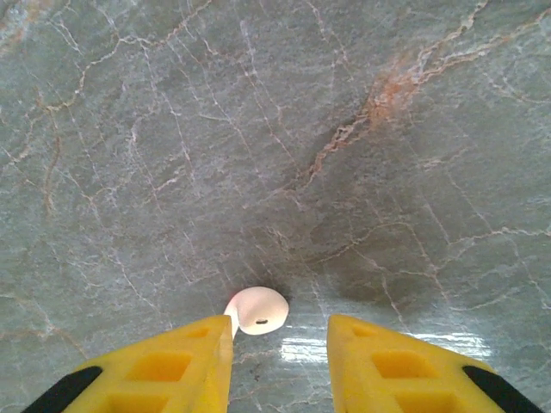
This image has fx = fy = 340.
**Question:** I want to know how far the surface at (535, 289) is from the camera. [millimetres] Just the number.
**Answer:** 92

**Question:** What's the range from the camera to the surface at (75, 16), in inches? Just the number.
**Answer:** 4

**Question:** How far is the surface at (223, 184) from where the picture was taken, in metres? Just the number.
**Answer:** 0.11

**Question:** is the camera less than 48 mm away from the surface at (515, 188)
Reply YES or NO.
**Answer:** NO

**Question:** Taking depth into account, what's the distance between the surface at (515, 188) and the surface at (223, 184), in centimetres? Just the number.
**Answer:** 8

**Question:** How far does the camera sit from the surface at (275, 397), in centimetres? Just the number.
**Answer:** 12

